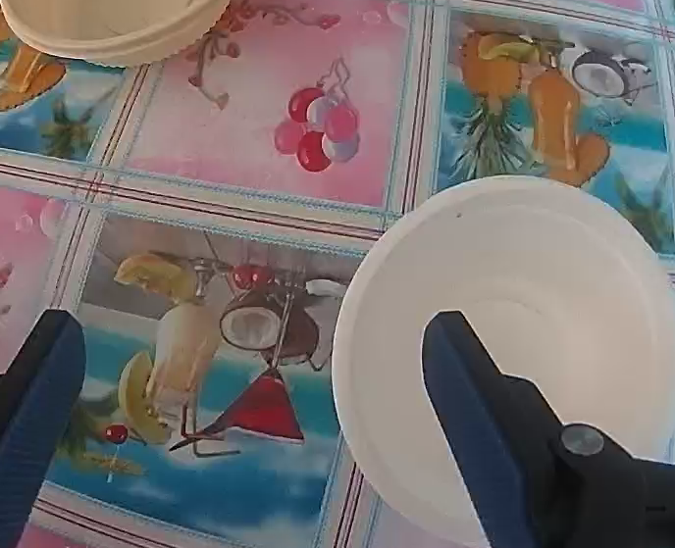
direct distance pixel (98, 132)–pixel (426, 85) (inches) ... 6.3
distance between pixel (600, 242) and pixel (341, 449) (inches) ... 4.8
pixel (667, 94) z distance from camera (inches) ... 10.9
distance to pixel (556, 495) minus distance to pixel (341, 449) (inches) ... -5.9
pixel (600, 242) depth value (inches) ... 8.1
